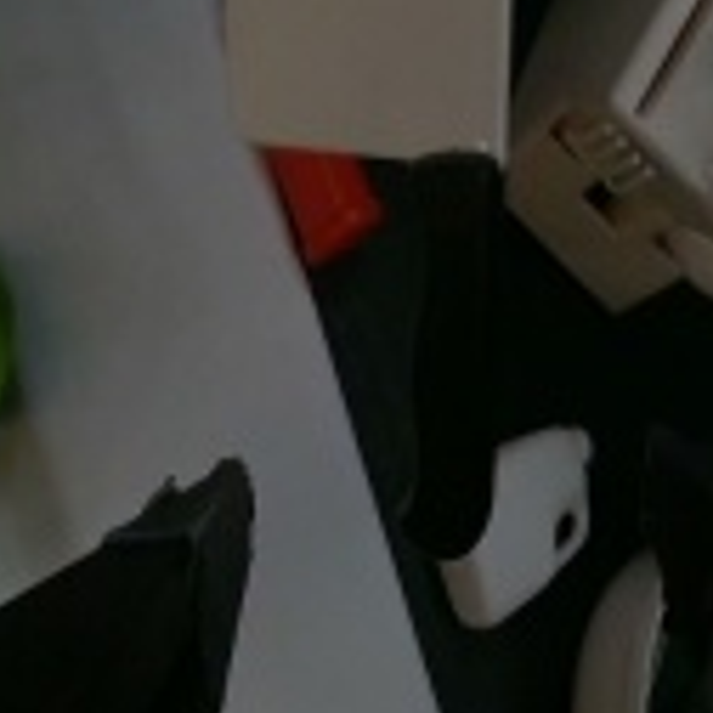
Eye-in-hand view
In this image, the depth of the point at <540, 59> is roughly 38.9 cm.
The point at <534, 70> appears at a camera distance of 39.1 cm.
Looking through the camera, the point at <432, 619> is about 33.6 cm away.
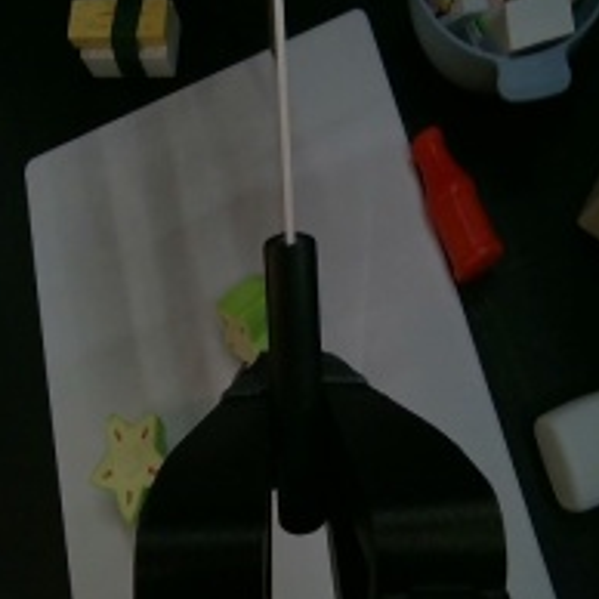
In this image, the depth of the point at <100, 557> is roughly 29.9 cm.
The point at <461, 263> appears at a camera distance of 31.2 cm.
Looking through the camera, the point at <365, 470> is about 8.1 cm away.
